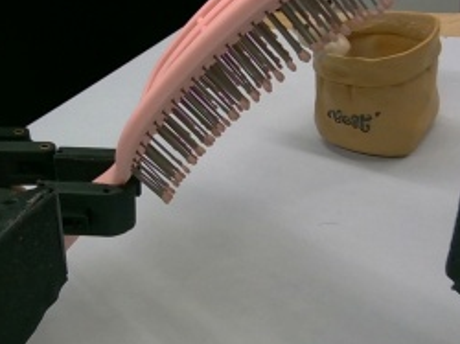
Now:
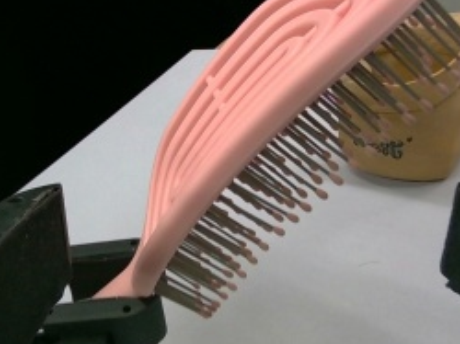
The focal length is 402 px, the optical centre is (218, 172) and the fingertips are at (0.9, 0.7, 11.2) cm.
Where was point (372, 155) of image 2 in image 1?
[342, 127]
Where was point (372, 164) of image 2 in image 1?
[341, 136]
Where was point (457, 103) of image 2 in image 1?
[423, 85]
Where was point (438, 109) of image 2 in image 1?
[406, 87]
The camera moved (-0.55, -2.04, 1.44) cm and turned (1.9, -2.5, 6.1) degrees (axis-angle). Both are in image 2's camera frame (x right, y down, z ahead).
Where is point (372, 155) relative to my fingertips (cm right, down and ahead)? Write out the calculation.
Same point in image 1: (342, 127)
Lens distortion: small
Without the rotation = (342, 127) rotated by (-1.9, 2.5, -6.1) degrees = (356, 126)
Disparity in y = 126 − 155 = -29 px
Pixels from centre = 126 − 172 = -46 px
Depth = (focal length × move down − pixels from centre × move ahead) / disparity = (402 × (-2.04) − (-46) × 1.44) / (-29) = (-820.08 − (-66.24)) / (-29) = -753.84 / (-29) = 26.0 cm
Right of the camera = (x − centre x) × depth / focal length = (372 − 218) × 26.0 / 402 = 10.0 cm
Down from the camera = (y − centre y) × depth / focal length = (155 − 172) × 26.0 / 402 = -1.1 cm
From the fingertips = (right, down, depth) − fingertips = (10.0, -1.1, 26.0) − (0.9, 0.7, 11.2) = (9.1, -1.8, 14.8) cm
Between the fingers? no
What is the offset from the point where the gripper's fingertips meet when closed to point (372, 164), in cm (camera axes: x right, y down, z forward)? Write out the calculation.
Same point in image 1: (341, 136)
Lens distortion: small
Without the rotation = (341, 136) rotated by (-1.9, 2.5, -6.1) degrees = (356, 135)
Disparity in y = 135 − 164 = -29 px
Pixels from centre = 135 − 172 = -37 px
Depth = (focal length × move down − pixels from centre × move ahead) / disparity = (402 × (-2.04) − (-37) × 1.44) / (-29) = (-820.08 − (-53.28)) / (-29) = -766.8 / (-29) = 26.4 cm
Right of the camera = (x − centre x) × depth / focal length = (372 − 218) × 26.4 / 402 = 10.1 cm
Down from the camera = (y − centre y) × depth / focal length = (164 − 172) × 26.4 / 402 = -0.5 cm
From the fingertips = (right, down, depth) − fingertips = (10.1, -0.5, 26.4) − (0.9, 0.7, 11.2) = (9.2, -1.2, 15.2) cm
Between the fingers? no
